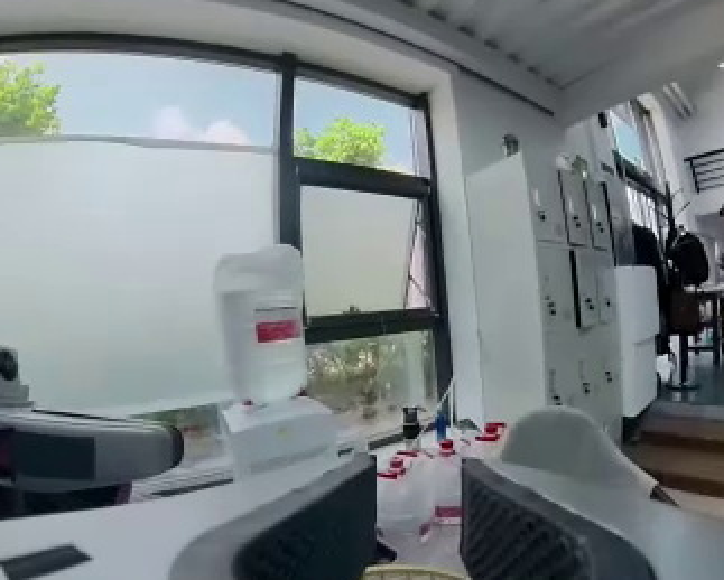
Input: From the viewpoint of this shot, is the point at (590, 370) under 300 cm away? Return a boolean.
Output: true
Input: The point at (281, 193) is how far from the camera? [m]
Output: 1.646
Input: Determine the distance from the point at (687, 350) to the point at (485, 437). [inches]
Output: 87.0
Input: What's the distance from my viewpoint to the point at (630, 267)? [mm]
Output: 1707
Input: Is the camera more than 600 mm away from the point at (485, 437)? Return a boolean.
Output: true
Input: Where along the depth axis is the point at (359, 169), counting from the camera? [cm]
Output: 184.6
